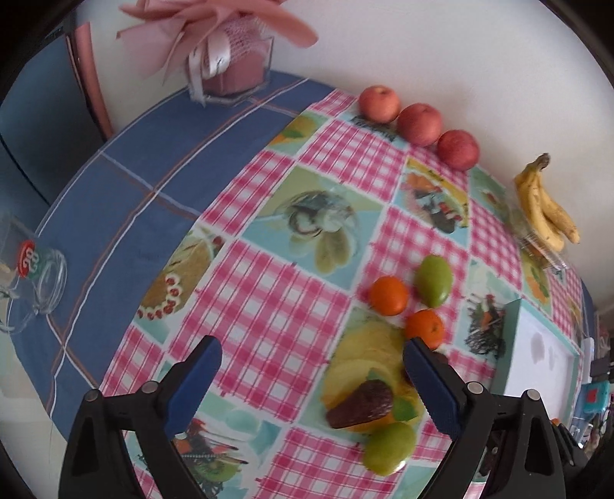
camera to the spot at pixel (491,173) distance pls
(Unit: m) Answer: 0.349
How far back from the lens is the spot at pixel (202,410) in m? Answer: 0.154
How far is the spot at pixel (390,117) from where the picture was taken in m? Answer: 0.311
